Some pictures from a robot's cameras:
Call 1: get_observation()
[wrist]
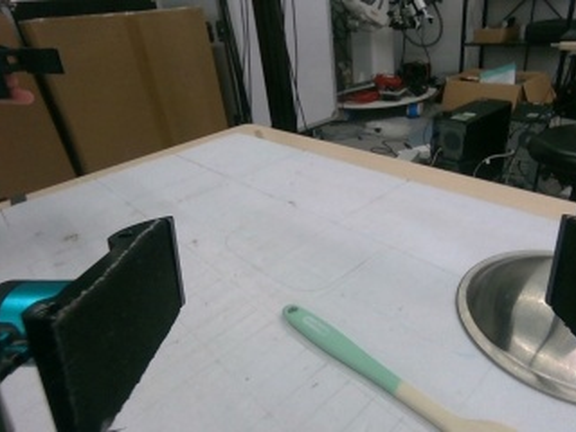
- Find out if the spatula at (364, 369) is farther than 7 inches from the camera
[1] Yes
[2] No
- 1
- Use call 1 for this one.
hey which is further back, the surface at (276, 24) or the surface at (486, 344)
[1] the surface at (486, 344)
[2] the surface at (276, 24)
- 2
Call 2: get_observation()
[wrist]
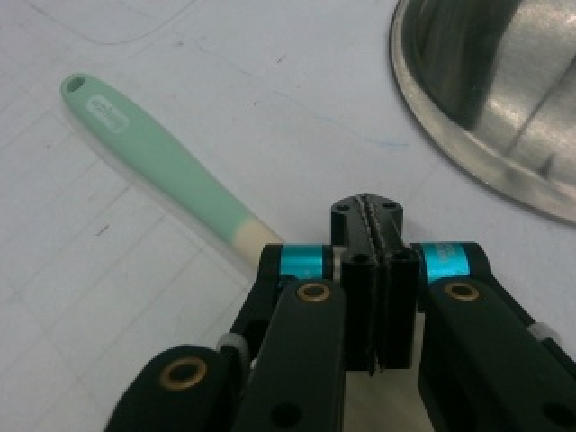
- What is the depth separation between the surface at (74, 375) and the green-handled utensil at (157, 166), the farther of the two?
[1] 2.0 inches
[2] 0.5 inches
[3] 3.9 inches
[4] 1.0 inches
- 4
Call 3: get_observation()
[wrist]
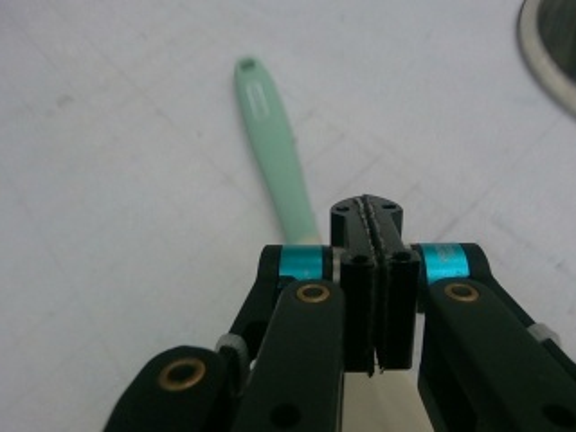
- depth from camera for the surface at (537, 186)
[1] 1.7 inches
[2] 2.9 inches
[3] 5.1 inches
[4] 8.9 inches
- 3
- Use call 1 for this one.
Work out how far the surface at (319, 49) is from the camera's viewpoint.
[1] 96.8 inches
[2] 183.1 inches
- 1
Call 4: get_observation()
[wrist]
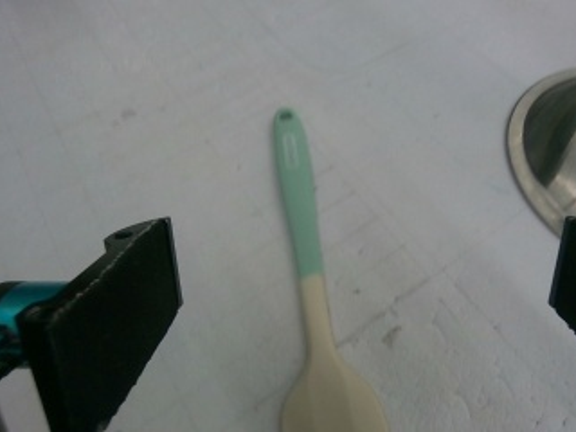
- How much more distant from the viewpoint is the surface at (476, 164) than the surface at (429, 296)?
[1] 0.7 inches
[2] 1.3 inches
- 2
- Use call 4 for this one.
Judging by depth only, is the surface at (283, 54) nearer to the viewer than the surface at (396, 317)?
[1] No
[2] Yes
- 1
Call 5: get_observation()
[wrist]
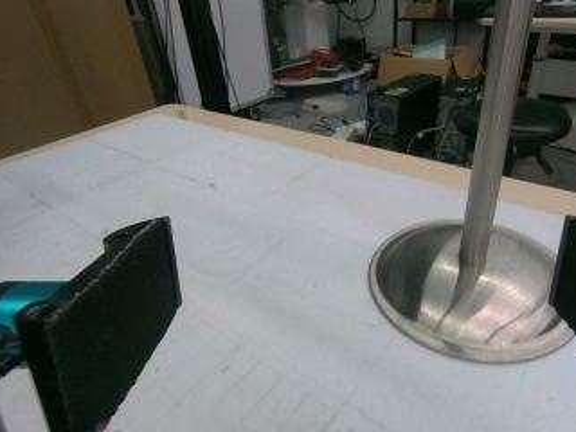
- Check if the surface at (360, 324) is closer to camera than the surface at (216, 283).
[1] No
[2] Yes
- 2
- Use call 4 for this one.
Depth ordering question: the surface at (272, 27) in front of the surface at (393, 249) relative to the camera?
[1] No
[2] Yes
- 1
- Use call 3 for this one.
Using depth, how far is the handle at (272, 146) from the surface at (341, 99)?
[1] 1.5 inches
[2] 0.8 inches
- 1
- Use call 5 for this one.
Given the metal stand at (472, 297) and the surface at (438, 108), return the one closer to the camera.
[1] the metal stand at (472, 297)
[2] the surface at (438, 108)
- 1
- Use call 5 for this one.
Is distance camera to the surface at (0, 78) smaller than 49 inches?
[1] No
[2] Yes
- 1
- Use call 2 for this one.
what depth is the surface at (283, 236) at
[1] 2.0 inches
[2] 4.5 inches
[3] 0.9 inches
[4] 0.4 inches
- 2
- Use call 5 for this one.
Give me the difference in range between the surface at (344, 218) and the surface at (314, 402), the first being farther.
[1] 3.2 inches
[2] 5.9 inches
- 2
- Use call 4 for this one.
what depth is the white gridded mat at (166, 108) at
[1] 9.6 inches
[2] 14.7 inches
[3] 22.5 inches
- 1
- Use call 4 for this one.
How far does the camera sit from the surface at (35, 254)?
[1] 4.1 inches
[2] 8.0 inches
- 2
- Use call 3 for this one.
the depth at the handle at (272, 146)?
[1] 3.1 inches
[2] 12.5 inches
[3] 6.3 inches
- 3
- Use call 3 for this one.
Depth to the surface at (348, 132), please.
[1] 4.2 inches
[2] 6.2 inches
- 2
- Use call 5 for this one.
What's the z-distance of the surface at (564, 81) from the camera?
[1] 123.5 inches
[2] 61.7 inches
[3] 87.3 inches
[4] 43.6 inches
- 2
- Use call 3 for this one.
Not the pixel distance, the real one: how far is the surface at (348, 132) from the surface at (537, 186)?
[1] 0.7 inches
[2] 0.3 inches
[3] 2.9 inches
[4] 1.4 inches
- 3
